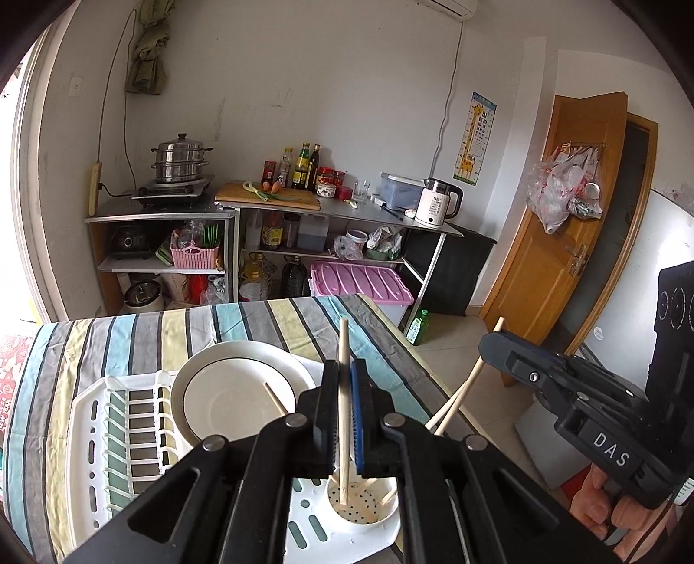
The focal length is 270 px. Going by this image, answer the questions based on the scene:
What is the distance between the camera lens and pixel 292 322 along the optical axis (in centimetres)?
46.8

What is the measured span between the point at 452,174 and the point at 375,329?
1.543 m

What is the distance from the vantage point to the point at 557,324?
1223 mm

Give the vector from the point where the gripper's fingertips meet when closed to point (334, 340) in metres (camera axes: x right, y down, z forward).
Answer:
(-0.015, 0.037, 0.324)

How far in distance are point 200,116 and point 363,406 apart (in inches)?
60.95

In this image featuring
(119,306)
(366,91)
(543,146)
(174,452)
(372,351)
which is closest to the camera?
(174,452)

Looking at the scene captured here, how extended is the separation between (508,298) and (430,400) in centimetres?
171.5

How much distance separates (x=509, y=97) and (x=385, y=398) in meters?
2.256

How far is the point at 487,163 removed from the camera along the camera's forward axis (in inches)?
61.30

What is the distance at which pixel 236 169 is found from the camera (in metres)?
1.233

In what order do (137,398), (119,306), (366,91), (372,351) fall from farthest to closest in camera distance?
1. (366,91)
2. (119,306)
3. (372,351)
4. (137,398)

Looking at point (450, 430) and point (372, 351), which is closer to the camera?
point (450, 430)

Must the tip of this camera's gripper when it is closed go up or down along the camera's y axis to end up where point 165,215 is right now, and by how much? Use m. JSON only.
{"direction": "up", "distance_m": 0.355}

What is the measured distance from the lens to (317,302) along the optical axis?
0.537 meters

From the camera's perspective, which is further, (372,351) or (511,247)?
(511,247)

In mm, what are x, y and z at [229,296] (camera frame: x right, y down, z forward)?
(-525, -9, 1162)

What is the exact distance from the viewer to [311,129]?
122.2 cm

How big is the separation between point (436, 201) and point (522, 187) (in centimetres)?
93.0

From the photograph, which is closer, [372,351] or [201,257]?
[372,351]

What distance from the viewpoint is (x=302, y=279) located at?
1536 mm

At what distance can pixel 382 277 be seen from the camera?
154.2 cm

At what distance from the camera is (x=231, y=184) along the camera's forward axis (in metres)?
1.112

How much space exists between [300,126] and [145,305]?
1.212m

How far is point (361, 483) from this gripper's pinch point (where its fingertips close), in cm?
15.6

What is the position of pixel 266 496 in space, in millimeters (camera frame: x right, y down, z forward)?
(-18, 47, 49)

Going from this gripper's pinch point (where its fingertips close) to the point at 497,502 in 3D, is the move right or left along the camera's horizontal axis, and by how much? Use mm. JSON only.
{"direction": "right", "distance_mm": 37}

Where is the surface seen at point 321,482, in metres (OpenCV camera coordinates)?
(-0.023, 0.201, 0.242)
